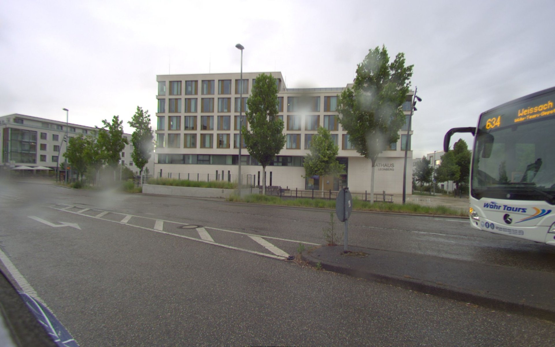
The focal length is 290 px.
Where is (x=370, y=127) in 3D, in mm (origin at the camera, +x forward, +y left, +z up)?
(14354, -4841, 2189)

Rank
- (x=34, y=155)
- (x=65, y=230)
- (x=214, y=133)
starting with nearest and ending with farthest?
(x=65, y=230) < (x=214, y=133) < (x=34, y=155)

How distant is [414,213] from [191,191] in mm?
14809

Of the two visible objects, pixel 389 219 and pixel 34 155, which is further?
pixel 34 155

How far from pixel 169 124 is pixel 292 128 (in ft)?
77.7

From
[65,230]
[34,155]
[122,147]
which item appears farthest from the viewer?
[34,155]

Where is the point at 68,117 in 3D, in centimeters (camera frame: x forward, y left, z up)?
(3844, 2735, 714)

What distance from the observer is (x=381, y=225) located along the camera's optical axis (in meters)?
9.09

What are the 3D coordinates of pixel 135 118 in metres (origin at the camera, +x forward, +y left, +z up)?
(25.47, 12.17, 4.66)

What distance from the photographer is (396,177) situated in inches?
1936

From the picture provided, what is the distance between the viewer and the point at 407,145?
68.1ft

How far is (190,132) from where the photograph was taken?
54.3 meters

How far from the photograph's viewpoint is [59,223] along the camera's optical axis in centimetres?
978

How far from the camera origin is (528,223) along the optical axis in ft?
17.1

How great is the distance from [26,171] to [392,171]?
9032 centimetres

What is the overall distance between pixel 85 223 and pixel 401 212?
12.0 metres

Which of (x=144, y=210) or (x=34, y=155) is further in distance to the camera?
(x=34, y=155)

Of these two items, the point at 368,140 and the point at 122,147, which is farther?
the point at 122,147

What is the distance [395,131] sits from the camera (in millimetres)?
14068

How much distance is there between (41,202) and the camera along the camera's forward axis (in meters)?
17.8

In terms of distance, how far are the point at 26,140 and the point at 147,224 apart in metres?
94.6

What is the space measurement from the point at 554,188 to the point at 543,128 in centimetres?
113

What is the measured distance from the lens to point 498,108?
20.4ft
